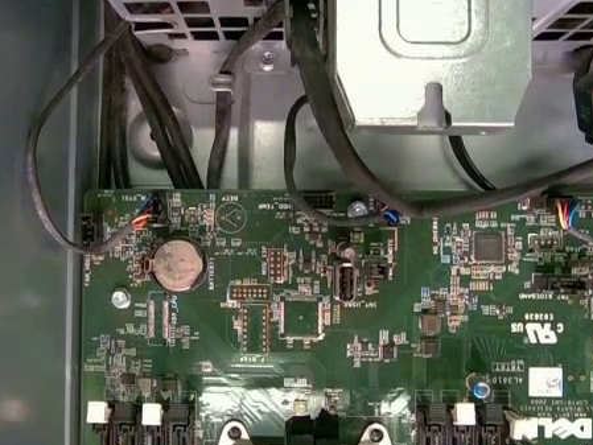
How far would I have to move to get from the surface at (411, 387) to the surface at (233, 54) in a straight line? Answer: My estimate is 6.0 inches.
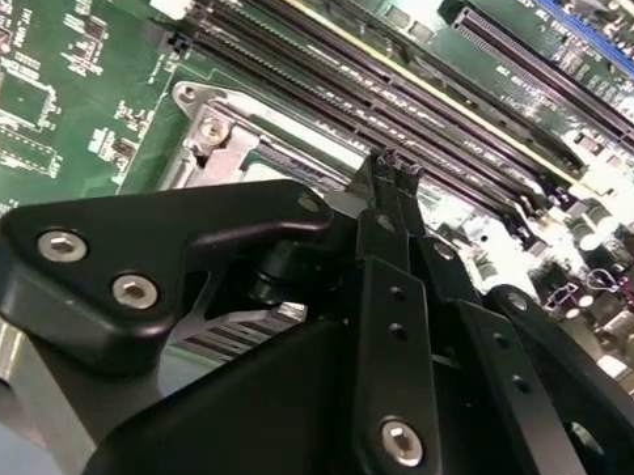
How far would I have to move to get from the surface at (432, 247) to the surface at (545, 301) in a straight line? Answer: My estimate is 4.5 inches.
